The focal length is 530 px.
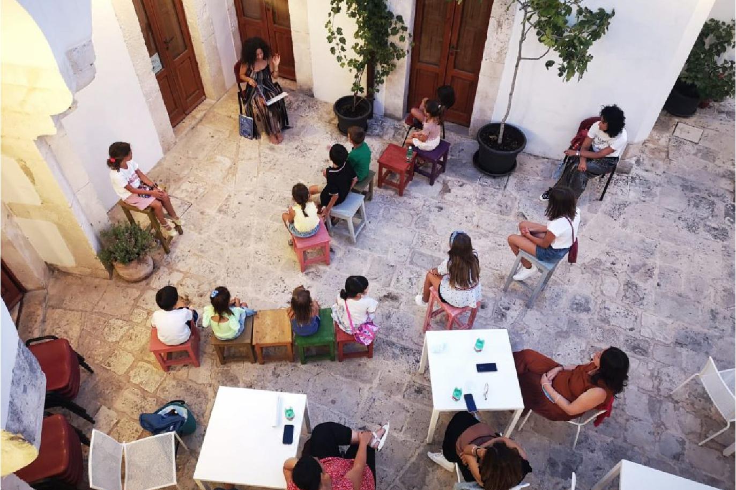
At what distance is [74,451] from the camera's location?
417 centimetres

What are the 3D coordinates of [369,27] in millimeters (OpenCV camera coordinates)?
(21, -2813, 6816)

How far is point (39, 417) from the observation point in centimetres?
345

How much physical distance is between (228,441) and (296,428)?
53 cm

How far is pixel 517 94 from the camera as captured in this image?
694 centimetres

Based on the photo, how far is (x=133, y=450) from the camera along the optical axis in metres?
4.09

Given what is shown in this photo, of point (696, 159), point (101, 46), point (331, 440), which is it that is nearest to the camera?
point (331, 440)

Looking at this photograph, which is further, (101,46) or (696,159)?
(696,159)

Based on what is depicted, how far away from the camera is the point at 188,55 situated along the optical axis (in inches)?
302

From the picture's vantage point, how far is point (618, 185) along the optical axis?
7113 mm

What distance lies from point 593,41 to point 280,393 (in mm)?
4895

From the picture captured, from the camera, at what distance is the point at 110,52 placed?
601cm

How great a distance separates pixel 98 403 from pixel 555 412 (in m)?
4.20

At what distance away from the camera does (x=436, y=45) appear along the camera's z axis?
7258mm

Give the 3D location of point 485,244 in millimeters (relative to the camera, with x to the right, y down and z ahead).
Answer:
(1430, -10, 6387)

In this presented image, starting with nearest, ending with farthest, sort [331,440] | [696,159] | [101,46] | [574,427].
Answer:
[331,440] → [574,427] → [101,46] → [696,159]

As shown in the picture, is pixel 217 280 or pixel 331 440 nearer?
pixel 331 440

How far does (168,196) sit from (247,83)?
197 cm

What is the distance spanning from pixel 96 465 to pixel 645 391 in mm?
4868

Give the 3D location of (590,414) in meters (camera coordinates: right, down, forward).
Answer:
(1.96, 1.49, 4.63)

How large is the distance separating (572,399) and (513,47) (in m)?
4.32

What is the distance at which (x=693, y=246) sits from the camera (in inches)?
252
